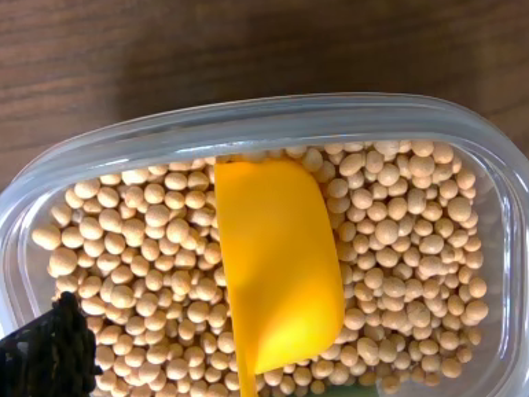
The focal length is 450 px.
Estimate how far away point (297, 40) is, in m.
0.175
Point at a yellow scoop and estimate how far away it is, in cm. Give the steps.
Location: (276, 235)
Opposite edges: (228, 291), (340, 275)
Size in pixels = √((340 - 228)² + (291 - 275)²) = 113 px
Physical size ≈ 3.3 cm
Depth = focal length · physical size / size in pixels = 450 · 3.3 / 113 = 13.1 cm
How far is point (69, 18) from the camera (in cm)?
17.0
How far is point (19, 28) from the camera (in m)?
0.171
